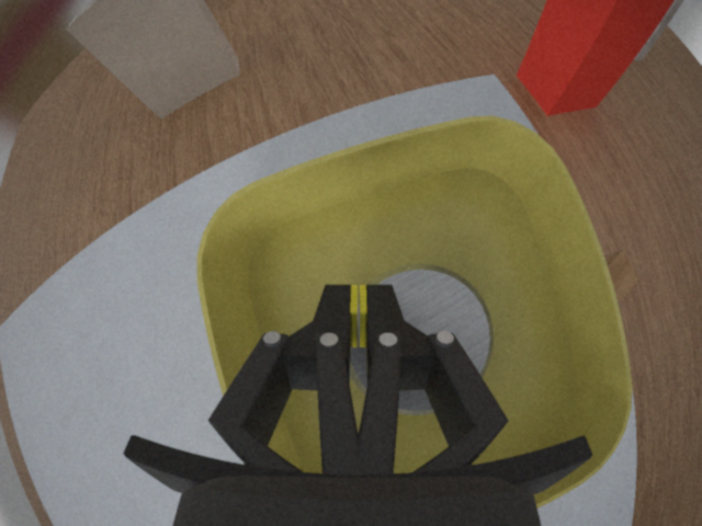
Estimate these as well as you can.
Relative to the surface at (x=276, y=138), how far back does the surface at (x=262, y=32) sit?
1.094 meters
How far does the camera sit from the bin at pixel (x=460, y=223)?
0.191 meters
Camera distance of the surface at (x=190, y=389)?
0.196 meters
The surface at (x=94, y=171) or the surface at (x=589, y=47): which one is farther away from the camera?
the surface at (x=94, y=171)
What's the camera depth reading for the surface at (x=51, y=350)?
0.228 meters
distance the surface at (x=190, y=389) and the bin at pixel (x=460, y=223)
0.243 meters
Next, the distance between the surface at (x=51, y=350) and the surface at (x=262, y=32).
1.870 meters
